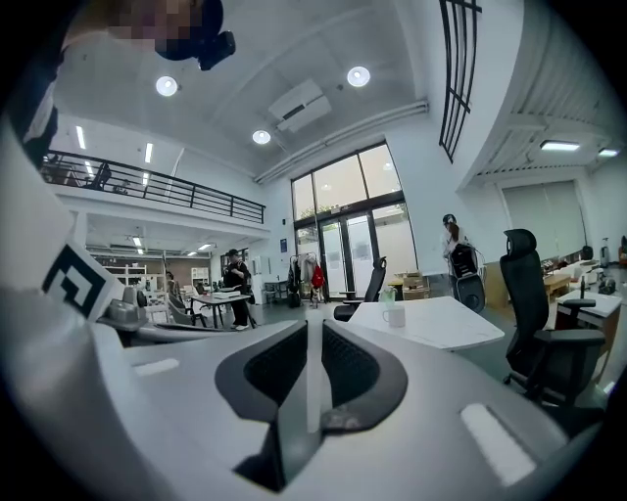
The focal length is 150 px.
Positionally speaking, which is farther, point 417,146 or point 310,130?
point 310,130

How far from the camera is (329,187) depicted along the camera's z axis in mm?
4347

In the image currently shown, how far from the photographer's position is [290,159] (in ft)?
14.081

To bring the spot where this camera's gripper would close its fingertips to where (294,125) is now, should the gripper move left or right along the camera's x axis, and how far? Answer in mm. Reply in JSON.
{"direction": "left", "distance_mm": 563}

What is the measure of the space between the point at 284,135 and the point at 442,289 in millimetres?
5757

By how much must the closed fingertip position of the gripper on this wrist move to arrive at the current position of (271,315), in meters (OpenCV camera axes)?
(-1.020, 1.546, 3.146)

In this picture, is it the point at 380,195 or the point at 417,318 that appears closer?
the point at 417,318

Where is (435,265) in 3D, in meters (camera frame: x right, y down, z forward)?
(2.500, 0.365, 2.578)

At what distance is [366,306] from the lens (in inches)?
39.90

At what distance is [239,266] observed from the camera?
7.943 feet

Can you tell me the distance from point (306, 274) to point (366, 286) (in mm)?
1625

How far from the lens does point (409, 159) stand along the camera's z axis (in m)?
2.861

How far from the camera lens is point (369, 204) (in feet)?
11.850

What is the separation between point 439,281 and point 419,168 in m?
2.497

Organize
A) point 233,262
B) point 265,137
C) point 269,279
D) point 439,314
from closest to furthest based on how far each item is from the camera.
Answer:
1. point 439,314
2. point 233,262
3. point 265,137
4. point 269,279

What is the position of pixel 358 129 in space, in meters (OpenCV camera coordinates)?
(1.166, -3.239, 3.319)

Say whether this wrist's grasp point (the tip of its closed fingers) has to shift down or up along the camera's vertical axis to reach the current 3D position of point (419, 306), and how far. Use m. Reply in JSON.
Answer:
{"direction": "down", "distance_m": 0.316}

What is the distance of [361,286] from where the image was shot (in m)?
3.702

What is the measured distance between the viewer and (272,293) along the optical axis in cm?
451.4

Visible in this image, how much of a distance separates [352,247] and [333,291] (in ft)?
4.484

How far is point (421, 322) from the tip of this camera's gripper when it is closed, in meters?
0.756

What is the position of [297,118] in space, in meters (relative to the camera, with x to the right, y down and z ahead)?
(-0.468, -3.378, 3.121)

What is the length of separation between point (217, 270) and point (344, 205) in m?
6.237

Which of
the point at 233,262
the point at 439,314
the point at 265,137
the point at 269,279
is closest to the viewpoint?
the point at 439,314

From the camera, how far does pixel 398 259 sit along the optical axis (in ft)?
10.690

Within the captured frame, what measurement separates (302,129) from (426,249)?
470.1cm
